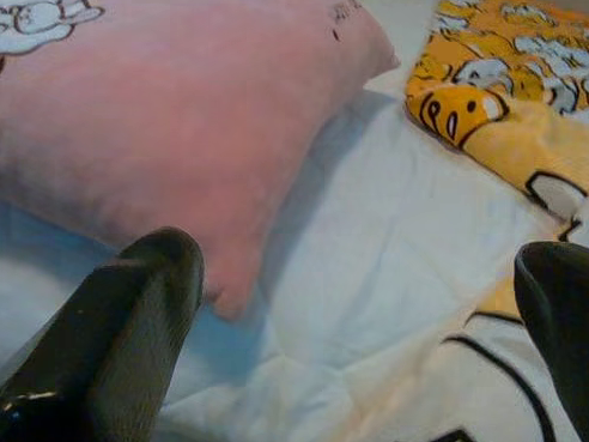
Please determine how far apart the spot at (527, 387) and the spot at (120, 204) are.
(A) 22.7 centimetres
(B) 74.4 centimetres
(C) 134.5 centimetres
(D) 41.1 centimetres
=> (A) 22.7 centimetres
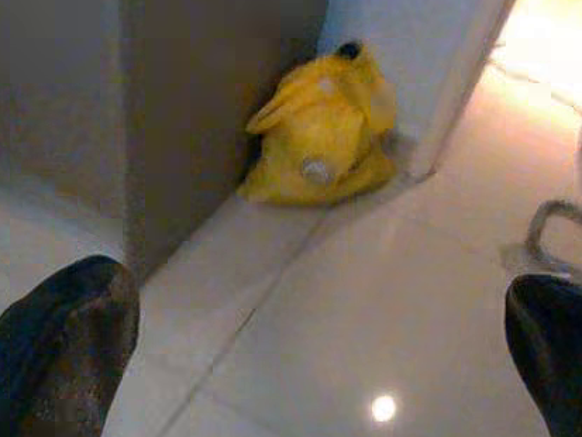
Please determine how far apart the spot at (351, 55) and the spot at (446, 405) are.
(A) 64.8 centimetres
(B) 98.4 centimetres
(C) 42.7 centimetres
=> (A) 64.8 centimetres
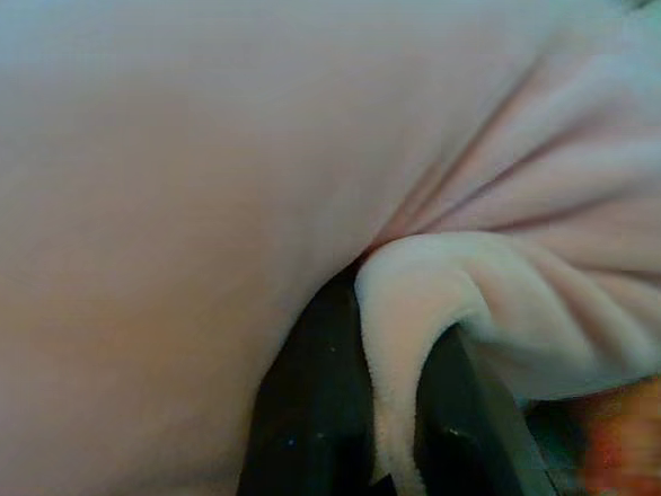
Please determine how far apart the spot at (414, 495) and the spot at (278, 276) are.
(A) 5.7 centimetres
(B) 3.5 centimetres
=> (B) 3.5 centimetres
